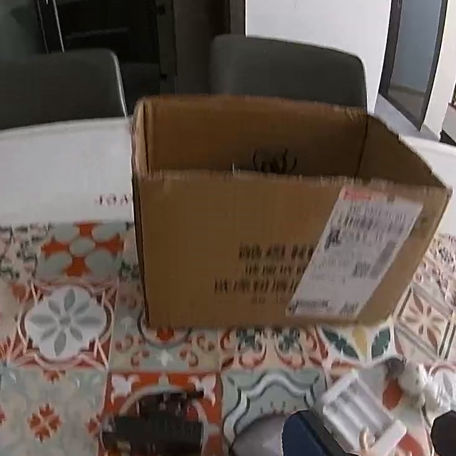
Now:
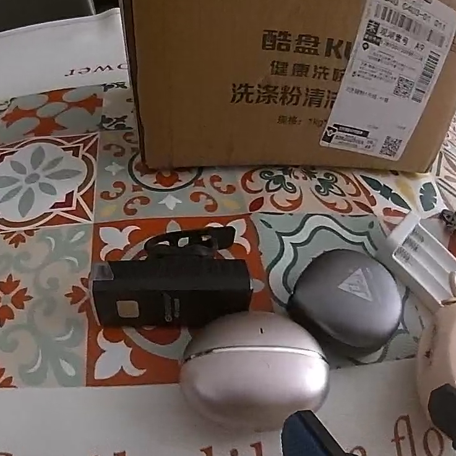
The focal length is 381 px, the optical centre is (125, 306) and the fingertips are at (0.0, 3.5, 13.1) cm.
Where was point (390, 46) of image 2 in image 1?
[349, 242]
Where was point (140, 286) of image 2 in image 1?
[130, 435]
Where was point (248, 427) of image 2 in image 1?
out of view
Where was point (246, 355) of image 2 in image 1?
out of view
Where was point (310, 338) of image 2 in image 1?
out of view
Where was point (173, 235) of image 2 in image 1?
[159, 395]
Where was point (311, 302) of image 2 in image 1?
[243, 452]
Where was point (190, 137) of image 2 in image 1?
[182, 312]
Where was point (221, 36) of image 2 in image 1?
[207, 251]
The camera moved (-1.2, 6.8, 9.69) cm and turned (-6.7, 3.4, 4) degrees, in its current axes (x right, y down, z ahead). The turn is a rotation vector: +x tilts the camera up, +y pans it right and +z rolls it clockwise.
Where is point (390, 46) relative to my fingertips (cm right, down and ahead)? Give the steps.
Same point in image 1: (349, 242)
Lens distortion: too large to triangulate
Depth ≈ 14.0 cm
Right of the camera ≈ 15.3 cm
Down from the camera ≈ -15.0 cm
From the fingertips = (right, down, depth) − fingertips = (15.3, -15.0, 14.0) − (0.0, 3.5, 13.1) = (15.3, -18.5, 0.9) cm
Between the fingers? no
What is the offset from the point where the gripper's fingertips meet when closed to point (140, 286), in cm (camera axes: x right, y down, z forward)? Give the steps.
Same point in image 1: (130, 435)
Lens distortion: too large to triangulate
Depth ≈ 16.4 cm
Right of the camera = (x − centre x) × depth ÷ focal length = (140 − 125) × 16.4 ÷ 381 = 0.6 cm
Down from the camera = (y − centre y) × depth ÷ focal length = (286 − 306) × 16.4 ÷ 381 = -0.9 cm
From the fingertips = (right, down, depth) − fingertips = (0.6, -0.9, 16.4) − (0.0, 3.5, 13.1) = (0.6, -4.4, 3.3) cm
Between the fingers? no
